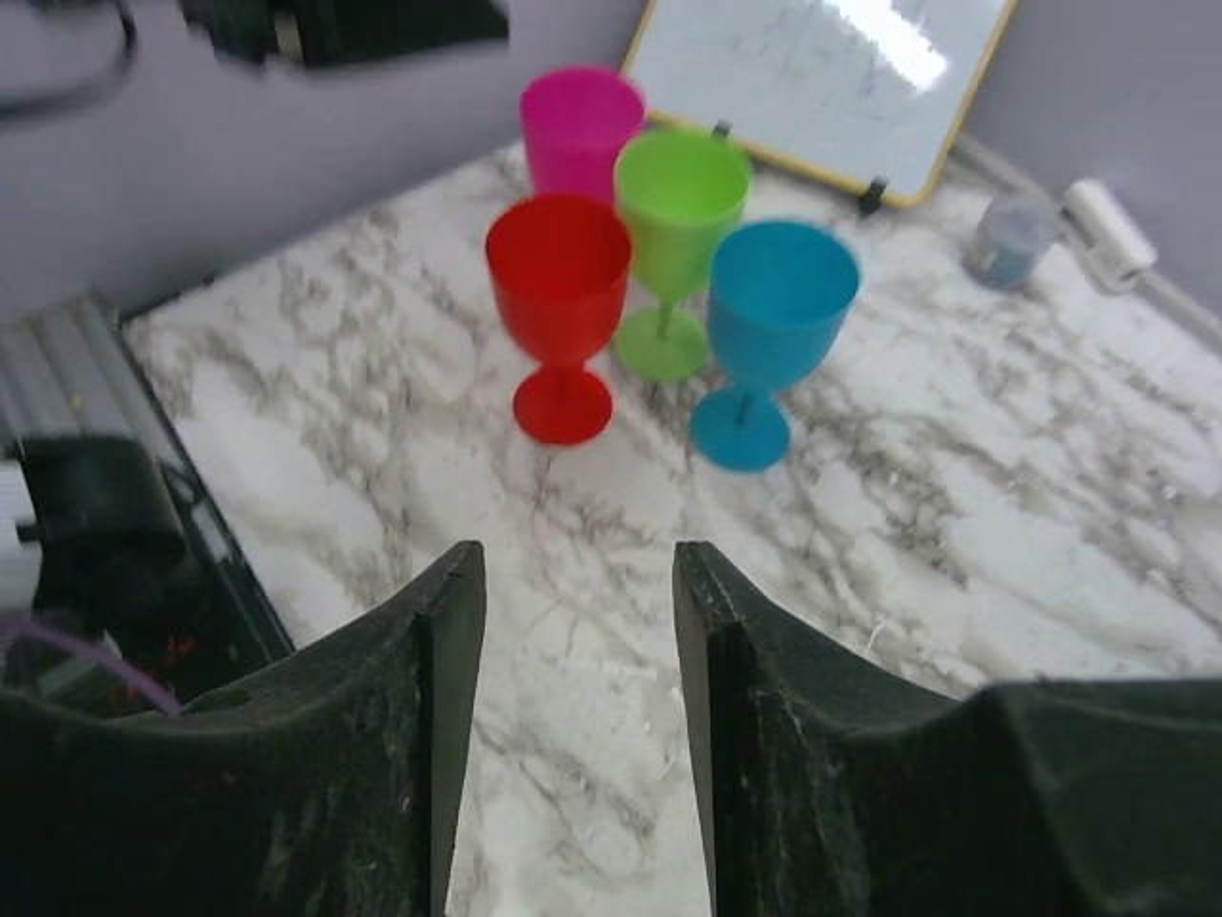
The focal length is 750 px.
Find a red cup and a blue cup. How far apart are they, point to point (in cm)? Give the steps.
Red cup: at (558, 249), depth: about 45.9 cm
Blue cup: at (787, 277), depth: about 46.2 cm
Gap across the image: about 14.2 cm
Depth gap = 46.2 - 45.9 = 0.3 cm
Straight-line distance = sqrt(gap across the image^2 + depth gap^2) = sqrt(14.2^2 + 0.3^2) = 14.2 cm
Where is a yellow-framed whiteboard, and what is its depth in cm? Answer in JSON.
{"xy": [850, 94], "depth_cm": 65.1}
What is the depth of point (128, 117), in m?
0.526
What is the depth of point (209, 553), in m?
0.498
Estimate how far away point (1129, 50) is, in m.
0.585
